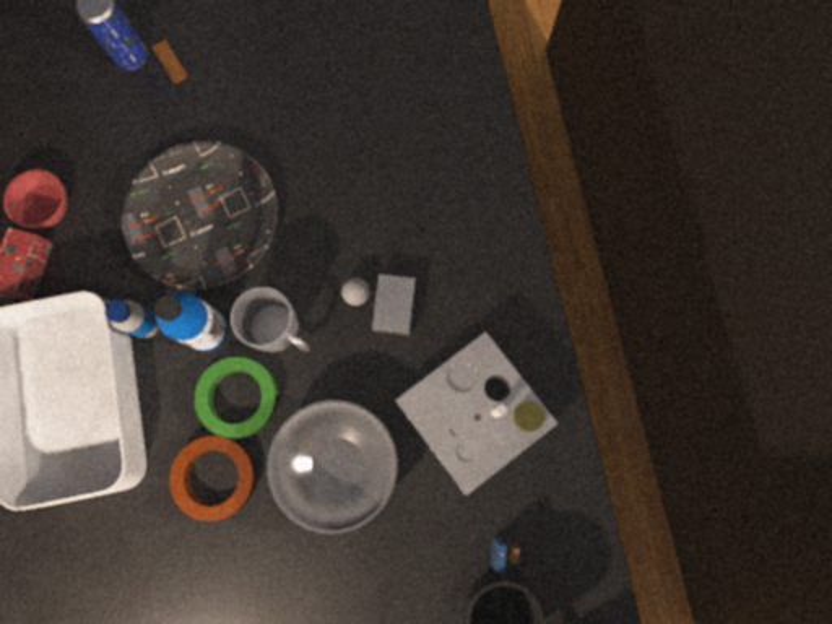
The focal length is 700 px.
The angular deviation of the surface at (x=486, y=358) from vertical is 90°.
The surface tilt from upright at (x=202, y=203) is 90°.
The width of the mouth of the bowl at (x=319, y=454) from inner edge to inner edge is 16.4 centimeters.
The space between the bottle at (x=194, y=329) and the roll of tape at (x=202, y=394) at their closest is 2.4 centimeters.
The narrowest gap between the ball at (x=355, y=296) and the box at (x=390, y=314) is 1.1 centimeters.
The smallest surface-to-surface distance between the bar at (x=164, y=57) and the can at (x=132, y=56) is 0.9 centimeters.
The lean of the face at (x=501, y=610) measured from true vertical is 90°.
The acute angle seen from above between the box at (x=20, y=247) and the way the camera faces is 15°.
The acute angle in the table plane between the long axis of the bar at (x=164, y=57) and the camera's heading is 31°.
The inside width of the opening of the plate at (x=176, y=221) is 22.1 centimeters.
